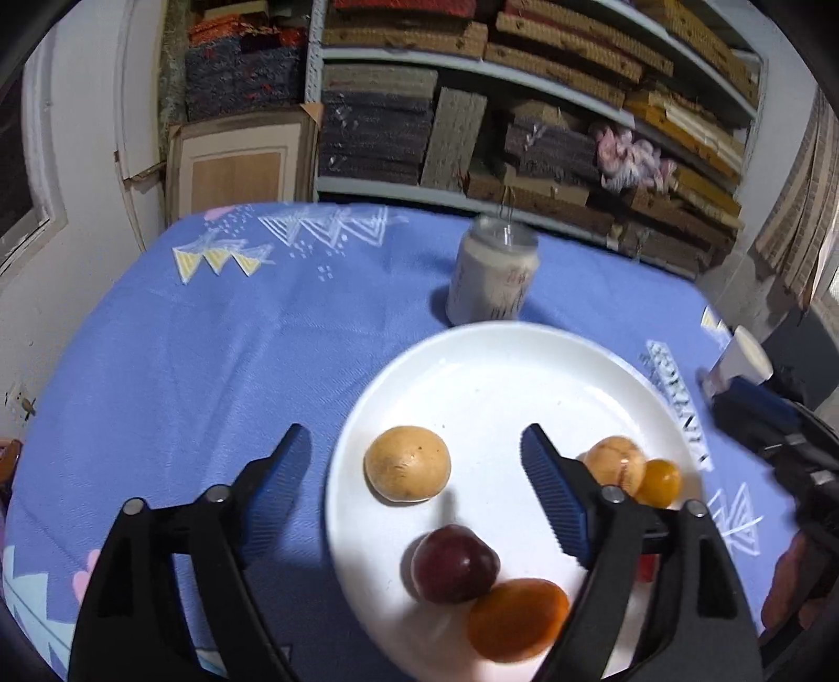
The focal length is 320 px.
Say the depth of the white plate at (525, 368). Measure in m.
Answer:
That's 0.232 m.
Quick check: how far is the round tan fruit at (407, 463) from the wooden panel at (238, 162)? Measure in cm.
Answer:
~118.7 cm
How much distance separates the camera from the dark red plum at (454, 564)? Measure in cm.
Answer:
I'd say 11.0 cm.
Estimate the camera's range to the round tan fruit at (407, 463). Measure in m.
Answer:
Its depth is about 0.147 m.
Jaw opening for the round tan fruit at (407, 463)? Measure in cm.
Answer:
Around 4.5 cm across.
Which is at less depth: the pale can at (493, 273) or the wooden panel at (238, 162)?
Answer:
Closer: the pale can
